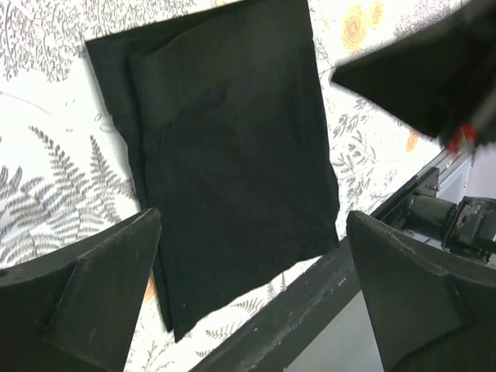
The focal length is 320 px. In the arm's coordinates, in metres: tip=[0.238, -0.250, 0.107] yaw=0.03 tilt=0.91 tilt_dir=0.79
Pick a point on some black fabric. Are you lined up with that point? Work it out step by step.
Black fabric: at (211, 95)
Going straight down, the gripper lands at: (163, 176)
Offset right in the picture ≈ 0.038 m
Offset up in the picture ≈ 0.050 m
Picture right, in the arm's axes = (cos(yaw), sin(yaw)) = (cos(0.03), sin(0.03)) = (1.000, 0.030)
Picture up, in the arm's axes = (-sin(yaw), cos(yaw)) = (-0.030, 1.000)
Move = offset right · picture right + offset up · picture up = 0.038 · (1.000, 0.030) + 0.050 · (-0.030, 1.000) = (0.036, 0.051) m
New position = tip + move = (0.238, -0.250) + (0.036, 0.051) = (0.274, -0.199) m
Length of the move = √(0.036² + 0.051²) = 0.062 m
Lined up (within 0.02 m)? 0.062 ≥ 0.02, so no
